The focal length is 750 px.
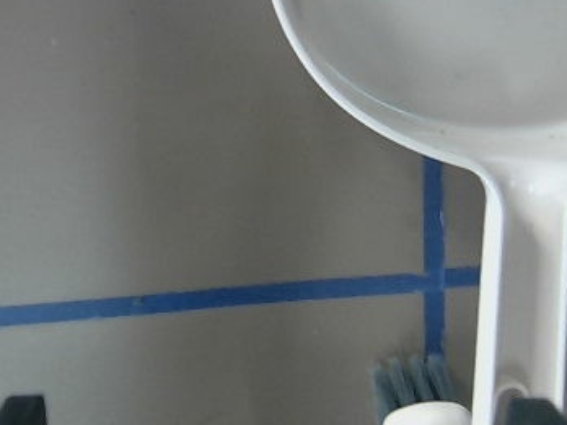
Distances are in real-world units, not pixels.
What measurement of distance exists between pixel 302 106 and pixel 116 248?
105 mm

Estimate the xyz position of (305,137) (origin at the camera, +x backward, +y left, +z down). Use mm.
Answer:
(-341, -10, -33)

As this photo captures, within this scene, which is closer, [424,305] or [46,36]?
[46,36]

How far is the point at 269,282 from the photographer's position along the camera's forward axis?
0.349 m

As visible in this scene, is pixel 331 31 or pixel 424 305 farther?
pixel 424 305

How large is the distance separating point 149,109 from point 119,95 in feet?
0.046

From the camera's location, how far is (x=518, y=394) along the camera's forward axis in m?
0.297

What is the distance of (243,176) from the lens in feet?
1.121

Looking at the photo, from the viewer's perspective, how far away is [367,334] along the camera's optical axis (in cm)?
36.0

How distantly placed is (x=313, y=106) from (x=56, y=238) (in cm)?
12.9

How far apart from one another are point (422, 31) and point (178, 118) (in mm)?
114

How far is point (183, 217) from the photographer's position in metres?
0.340

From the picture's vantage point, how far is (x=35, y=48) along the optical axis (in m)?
0.317

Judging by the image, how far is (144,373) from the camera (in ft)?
1.148

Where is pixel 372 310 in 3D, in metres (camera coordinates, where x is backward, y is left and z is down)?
(-0.358, -0.041, 0.046)

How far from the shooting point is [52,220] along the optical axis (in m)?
0.330

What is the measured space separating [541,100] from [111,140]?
0.195 metres

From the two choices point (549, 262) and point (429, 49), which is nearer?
point (549, 262)

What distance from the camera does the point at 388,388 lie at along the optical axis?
0.359m

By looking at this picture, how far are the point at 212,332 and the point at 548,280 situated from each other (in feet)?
0.485

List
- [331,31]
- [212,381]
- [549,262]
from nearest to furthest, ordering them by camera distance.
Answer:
[549,262]
[331,31]
[212,381]

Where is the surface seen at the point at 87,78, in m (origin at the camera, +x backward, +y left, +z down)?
(-0.323, 0.085, -0.058)

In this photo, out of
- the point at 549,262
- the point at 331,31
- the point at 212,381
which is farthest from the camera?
the point at 212,381
